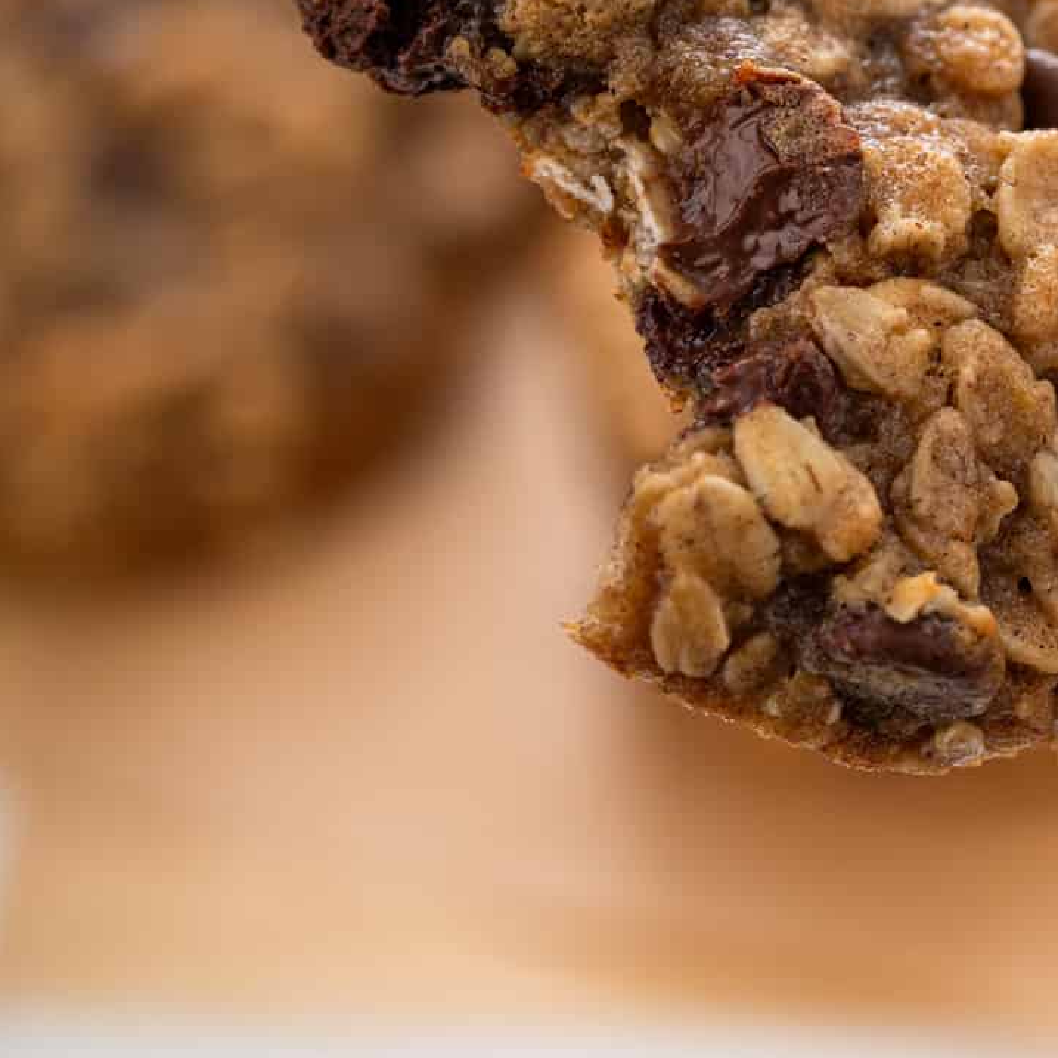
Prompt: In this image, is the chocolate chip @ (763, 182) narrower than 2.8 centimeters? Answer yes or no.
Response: Yes.

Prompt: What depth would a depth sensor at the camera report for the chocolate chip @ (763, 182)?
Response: 26 centimeters.

